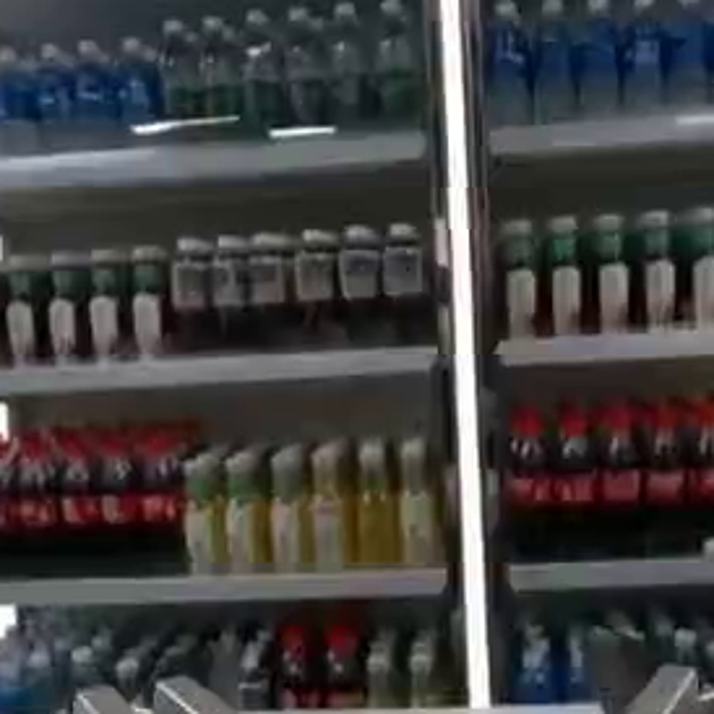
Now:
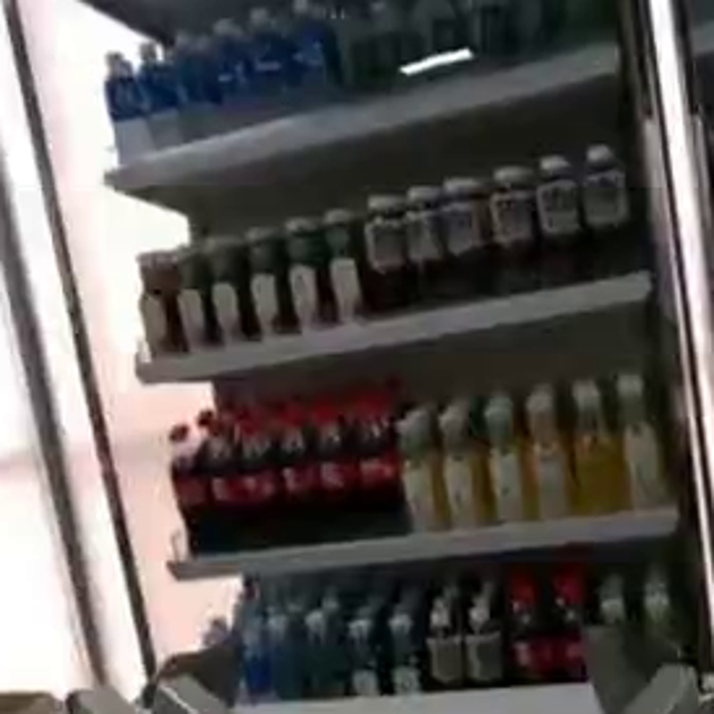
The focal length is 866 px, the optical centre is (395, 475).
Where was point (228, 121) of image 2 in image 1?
[43, 143]
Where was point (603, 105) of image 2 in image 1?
[409, 186]
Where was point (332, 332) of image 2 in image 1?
[127, 366]
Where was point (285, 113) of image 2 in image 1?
[102, 145]
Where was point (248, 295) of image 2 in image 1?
[46, 319]
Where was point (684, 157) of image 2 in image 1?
[466, 245]
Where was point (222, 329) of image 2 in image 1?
[14, 349]
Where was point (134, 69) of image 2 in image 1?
out of view
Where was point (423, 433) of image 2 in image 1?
[210, 476]
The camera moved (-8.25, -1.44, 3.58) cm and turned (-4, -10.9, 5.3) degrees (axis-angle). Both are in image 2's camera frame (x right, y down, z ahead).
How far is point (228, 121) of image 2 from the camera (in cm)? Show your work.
Match in image 1: (43, 143)
Lens distortion: small
Corrected for the turn = (43, 143) rotated by (4, 10.9, -5.3) degrees = (186, 120)
Shift in x = 186 - 228 = -42 px
Pixels from centre = 186 - 395 = -209 px
Depth = (focal length * move right - pixels from centre * move ahead) / shift = (866 * (-8.25) - (-209) * 3.58) / (-42) = (-7144.5 - (-748.22)) / (-42) = -6396.28 / (-42) = 152.3 cm
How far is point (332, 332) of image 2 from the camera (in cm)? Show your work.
Match in image 1: (127, 366)
Lens distortion: small
Corrected for the turn = (127, 366) rotated by (4, 10.9, -5.3) degrees = (286, 327)
Shift in x = 286 - 332 = -46 px
Pixels from centre = 286 - 395 = -109 px
Depth = (focal length * move right - pixels from centre * move ahead) / shift = (866 * (-8.25) - (-109) * 3.58) / (-46) = (-7144.5 - (-390.22)) / (-46) = -6754.28 / (-46) = 146.8 cm
